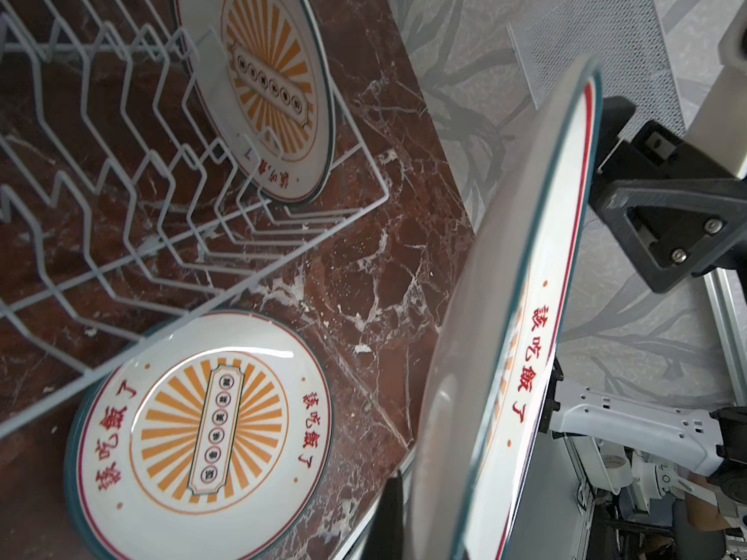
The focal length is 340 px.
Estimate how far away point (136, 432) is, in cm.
25.3
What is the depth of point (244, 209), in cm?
34.3
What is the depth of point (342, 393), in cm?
41.2
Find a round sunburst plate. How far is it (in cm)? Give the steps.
Location: (200, 434)
Edges: (137, 355), (265, 547)
Span in the image = sqrt((265 - 137)**2 + (547 - 355)**2) = 231 px
Actual span ~ 18.1 cm
Distance = focal length * actual span / span in the image = 340 * 18.1 / 231 = 26.6 cm
